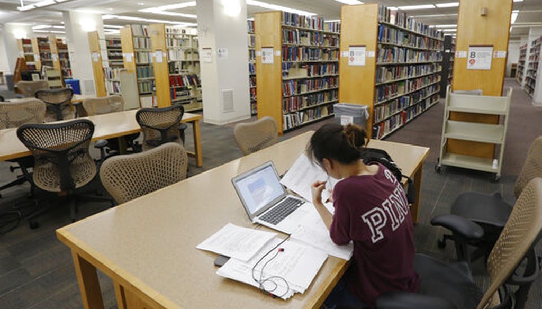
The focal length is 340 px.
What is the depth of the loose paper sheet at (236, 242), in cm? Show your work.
Opposite edges: (195, 247), (276, 234)
Real span ≈ 31.6 cm
Apparent span = √((276 − 195)² + (247 − 234)²) = 82 px
Depth = focal length × real span ÷ apparent span = 340 × 31.6 ÷ 82 = 131.0 cm
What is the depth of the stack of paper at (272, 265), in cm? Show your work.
Opposite edges: (217, 274), (328, 255)
Real span ≈ 37.7 cm
Apparent span = √((328 − 217)² + (274 − 255)²) = 113 px
Depth = focal length × real span ÷ apparent span = 340 × 37.7 ÷ 113 = 113.4 cm
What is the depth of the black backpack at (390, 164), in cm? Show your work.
Opposite edges: (363, 147), (414, 195)
Real span ≈ 38.3 cm
Apparent span = √((414 − 363)² + (195 − 147)²) = 70 px
Depth = focal length × real span ÷ apparent span = 340 × 38.3 ÷ 70 = 186.0 cm
